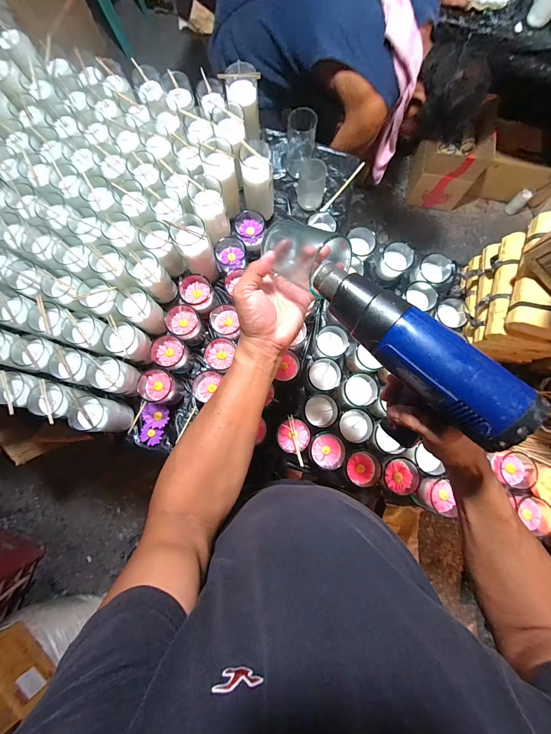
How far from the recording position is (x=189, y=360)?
69.2cm

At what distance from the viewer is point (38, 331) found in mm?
596

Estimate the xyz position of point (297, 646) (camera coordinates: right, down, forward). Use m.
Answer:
(0.015, 0.192, 0.201)

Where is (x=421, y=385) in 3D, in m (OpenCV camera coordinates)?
(0.141, 0.018, 0.284)

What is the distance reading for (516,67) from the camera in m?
0.96

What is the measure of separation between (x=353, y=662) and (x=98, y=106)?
1.06 m

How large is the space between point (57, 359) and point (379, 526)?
64.1cm

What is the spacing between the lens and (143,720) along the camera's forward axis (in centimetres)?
15.2

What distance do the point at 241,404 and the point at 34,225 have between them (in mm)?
674

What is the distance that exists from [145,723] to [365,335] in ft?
1.03

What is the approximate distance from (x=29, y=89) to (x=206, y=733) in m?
1.16

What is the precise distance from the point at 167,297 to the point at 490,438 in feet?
2.21

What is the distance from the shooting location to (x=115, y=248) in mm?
623

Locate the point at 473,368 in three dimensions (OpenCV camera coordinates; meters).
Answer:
(0.177, 0.001, 0.262)

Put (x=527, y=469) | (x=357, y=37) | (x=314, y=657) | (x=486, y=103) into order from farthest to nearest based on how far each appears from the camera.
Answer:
(x=486, y=103)
(x=357, y=37)
(x=527, y=469)
(x=314, y=657)

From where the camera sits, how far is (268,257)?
34.3 cm

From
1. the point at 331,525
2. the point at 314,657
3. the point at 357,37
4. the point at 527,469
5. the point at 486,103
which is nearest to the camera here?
the point at 314,657

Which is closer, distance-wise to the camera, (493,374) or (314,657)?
(314,657)

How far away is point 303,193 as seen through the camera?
758 millimetres

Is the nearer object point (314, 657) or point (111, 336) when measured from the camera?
point (314, 657)

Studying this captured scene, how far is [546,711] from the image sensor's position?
197 millimetres

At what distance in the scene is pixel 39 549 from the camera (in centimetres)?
118.8

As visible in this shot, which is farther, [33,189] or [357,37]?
[357,37]
